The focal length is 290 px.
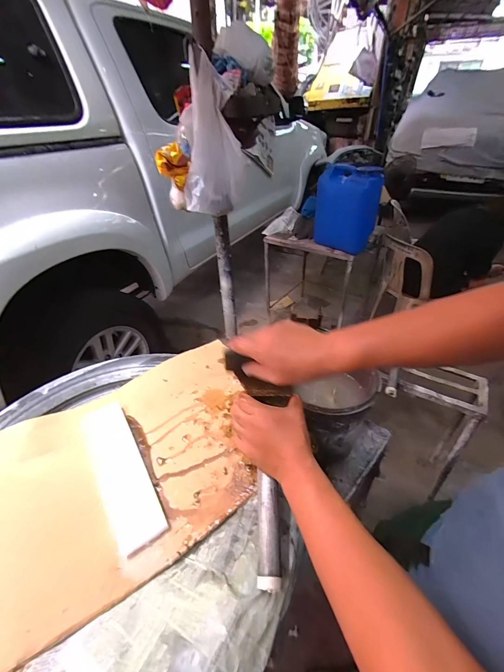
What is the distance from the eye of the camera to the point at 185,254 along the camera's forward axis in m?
1.80

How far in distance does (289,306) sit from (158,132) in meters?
1.60

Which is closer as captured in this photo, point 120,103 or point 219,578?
point 219,578

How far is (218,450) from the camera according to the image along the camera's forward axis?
54.3cm

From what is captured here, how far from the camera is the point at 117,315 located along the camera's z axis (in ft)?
4.87

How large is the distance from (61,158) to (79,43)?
0.47m

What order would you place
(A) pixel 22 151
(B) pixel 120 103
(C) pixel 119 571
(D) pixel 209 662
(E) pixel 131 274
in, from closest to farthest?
1. (D) pixel 209 662
2. (C) pixel 119 571
3. (A) pixel 22 151
4. (B) pixel 120 103
5. (E) pixel 131 274

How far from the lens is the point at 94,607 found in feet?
1.25

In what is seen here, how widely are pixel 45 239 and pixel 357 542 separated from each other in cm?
137.6

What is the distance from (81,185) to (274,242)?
1116 mm

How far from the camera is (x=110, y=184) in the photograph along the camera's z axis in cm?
131.4

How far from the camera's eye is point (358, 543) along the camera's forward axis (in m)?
0.30

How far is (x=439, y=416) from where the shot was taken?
169.2 centimetres

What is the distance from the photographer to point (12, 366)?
1.11 meters

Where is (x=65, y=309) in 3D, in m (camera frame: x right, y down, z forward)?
(-0.821, -0.118, 1.290)

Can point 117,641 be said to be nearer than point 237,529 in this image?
Yes

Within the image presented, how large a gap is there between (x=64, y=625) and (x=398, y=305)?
2212mm

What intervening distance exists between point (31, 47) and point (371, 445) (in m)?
1.70

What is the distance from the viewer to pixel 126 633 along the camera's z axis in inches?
13.94

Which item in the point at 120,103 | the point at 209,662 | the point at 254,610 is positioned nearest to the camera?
the point at 209,662

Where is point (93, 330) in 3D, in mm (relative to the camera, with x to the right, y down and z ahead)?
(-752, -28, 1388)

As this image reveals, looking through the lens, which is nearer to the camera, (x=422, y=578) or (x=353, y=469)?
(x=422, y=578)

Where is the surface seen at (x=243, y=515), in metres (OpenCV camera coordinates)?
(-0.013, 0.279, 0.455)
